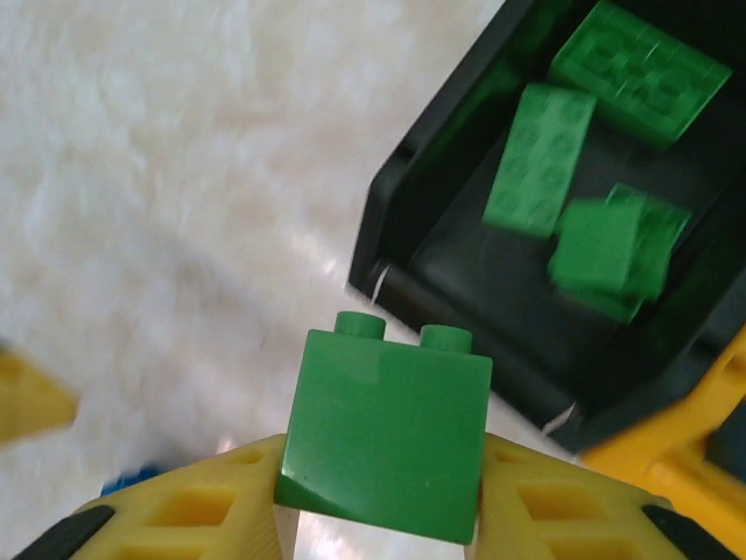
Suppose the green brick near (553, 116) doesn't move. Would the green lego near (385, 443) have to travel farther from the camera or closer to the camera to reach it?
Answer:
farther
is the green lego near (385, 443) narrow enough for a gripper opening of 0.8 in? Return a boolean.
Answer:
false
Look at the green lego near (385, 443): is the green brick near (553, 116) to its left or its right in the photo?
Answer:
right
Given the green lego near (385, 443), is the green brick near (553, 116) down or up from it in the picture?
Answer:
up
